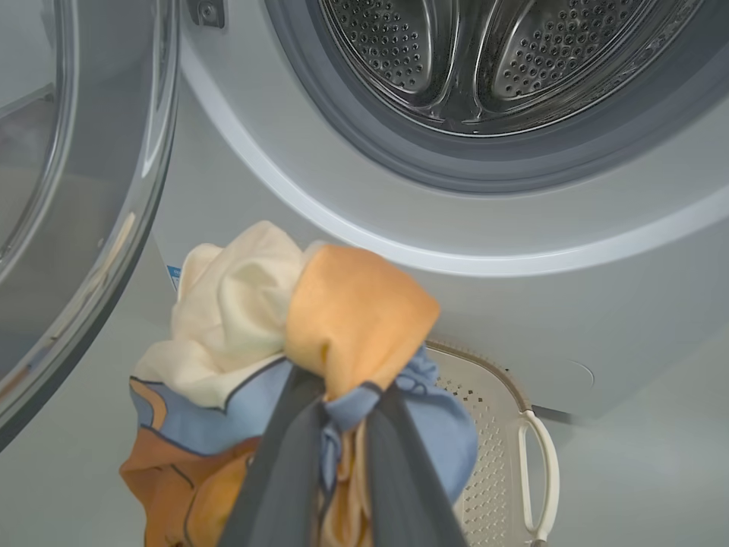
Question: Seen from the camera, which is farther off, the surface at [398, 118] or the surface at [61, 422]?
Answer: I'd go with the surface at [61, 422].

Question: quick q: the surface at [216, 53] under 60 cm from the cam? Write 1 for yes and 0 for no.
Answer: 1

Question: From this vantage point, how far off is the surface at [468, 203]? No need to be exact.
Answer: 29 cm or so.

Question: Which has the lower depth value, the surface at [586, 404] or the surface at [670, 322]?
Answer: The surface at [670, 322] is the nearer one.

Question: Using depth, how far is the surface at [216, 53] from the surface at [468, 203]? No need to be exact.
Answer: Looks like 21 cm.

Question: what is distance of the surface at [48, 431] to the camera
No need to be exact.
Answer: Roughly 35 cm from the viewpoint.

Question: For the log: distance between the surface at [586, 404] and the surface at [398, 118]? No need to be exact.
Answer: roughly 38 cm

